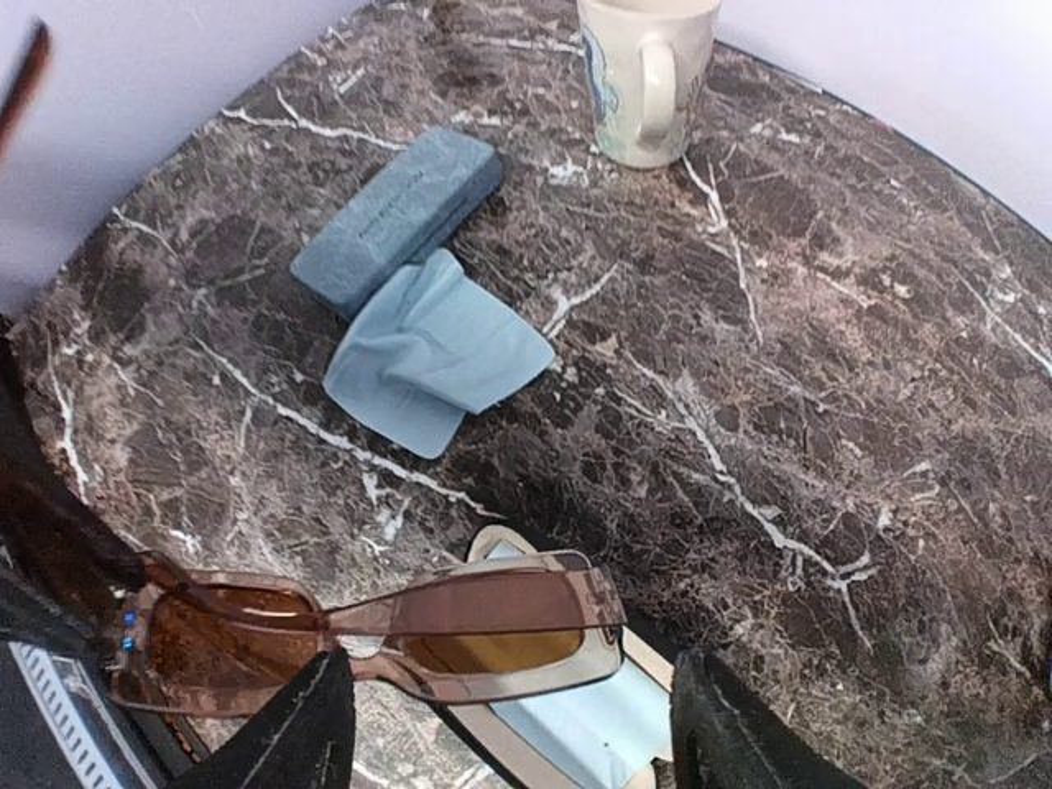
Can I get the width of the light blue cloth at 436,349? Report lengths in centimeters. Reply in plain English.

11.4cm

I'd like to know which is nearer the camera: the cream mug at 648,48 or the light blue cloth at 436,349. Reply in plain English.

The cream mug is nearer.

